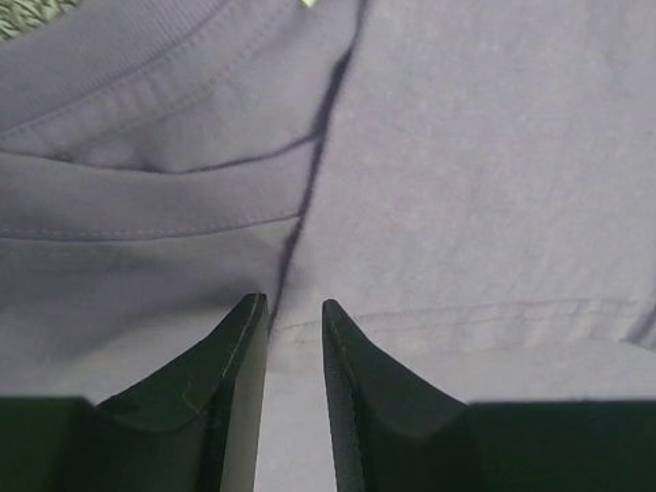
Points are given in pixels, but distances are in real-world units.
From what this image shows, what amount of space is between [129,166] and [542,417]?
0.105 m

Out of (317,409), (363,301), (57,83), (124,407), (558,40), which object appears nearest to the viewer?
(124,407)

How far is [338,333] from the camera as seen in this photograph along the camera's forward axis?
109 mm

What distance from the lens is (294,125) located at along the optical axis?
12.8 cm

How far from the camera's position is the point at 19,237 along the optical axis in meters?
0.110

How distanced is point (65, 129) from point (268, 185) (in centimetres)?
4.8

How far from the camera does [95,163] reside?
0.370 feet

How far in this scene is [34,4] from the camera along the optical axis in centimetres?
9.7

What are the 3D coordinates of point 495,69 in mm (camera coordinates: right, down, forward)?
(45, -48, 146)

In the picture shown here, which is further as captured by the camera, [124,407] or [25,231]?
[25,231]

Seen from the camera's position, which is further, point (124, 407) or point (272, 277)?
point (272, 277)

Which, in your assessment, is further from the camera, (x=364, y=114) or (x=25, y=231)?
(x=364, y=114)

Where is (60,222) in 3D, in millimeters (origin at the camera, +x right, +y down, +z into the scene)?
(-59, -5, 113)

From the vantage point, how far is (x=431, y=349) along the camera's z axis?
0.204m

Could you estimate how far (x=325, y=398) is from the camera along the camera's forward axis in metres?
0.194

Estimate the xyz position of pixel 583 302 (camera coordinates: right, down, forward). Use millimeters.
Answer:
(105, 23, 226)

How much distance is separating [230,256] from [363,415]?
0.080 metres

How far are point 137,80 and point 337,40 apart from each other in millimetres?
46

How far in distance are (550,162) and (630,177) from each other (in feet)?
0.136

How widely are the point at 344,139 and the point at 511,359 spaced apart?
0.141 meters

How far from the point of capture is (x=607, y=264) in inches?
8.57

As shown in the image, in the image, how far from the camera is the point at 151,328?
5.57 inches

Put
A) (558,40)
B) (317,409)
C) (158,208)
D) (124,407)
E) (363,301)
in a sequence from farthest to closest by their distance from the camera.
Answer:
(317,409)
(363,301)
(558,40)
(158,208)
(124,407)
